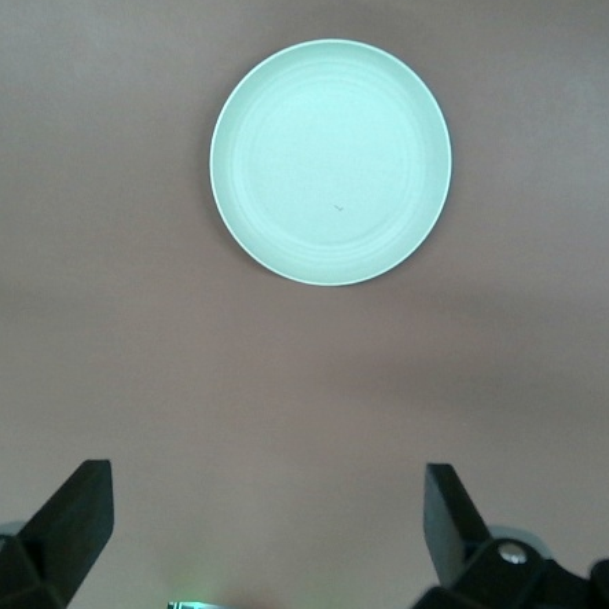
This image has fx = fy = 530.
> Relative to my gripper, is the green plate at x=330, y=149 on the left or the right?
right
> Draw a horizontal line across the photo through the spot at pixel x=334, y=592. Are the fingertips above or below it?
above
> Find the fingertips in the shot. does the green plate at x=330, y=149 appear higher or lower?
higher
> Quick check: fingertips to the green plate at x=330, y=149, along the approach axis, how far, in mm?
approx. 367 mm
